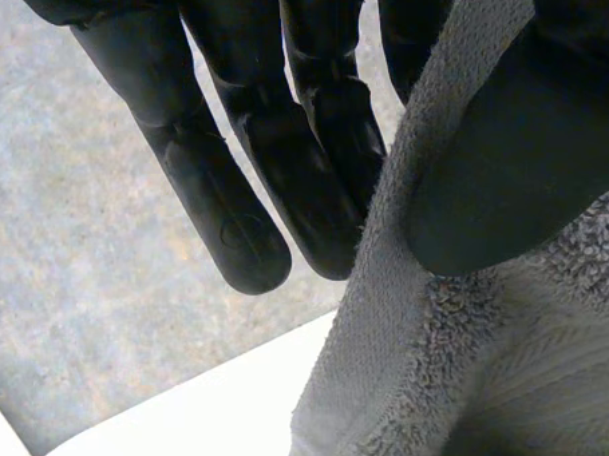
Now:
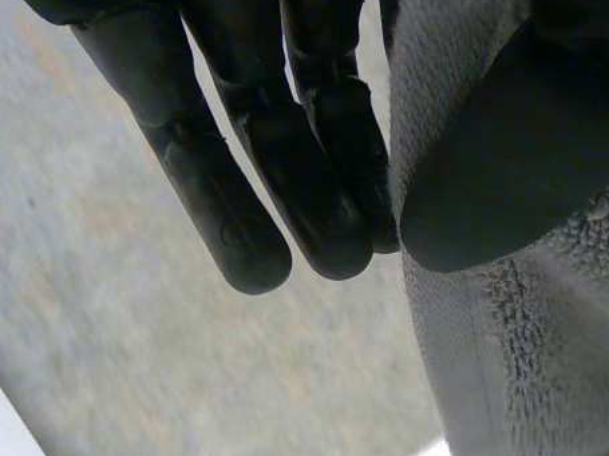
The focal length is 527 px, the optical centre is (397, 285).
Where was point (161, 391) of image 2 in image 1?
[39, 235]
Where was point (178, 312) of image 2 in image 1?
[63, 158]
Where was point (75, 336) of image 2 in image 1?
out of view
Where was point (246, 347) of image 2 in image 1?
[133, 205]
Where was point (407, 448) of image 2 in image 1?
[283, 324]
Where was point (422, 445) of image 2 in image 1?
[297, 323]
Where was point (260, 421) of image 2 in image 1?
[141, 279]
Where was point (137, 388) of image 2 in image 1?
[13, 229]
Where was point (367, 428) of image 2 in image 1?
[247, 300]
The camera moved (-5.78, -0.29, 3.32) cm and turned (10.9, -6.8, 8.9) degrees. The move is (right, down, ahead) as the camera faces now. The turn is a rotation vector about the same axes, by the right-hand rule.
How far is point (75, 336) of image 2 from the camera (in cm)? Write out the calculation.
In image 1: out of view, so can't triangulate
Depth by eye ≈ 56.1 cm
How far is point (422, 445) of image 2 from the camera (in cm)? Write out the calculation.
In image 1: (297, 323)
Lens distortion: small
Corrected for the turn = (297, 323) rotated by (-10.9, 6.8, -8.9) degrees = (373, 435)
Parallax in x = 373 - 422 = -49 px
Pixels from centre = 373 - 397 = -24 px
Depth = (focal length * move right - pixels from centre * move ahead) / parallax = (527 * (-5.78) - (-24) * 3.32) / (-49) = (-3046.06 - (-79.68)) / (-49) = -2966.38 / (-49) = 60.5 cm
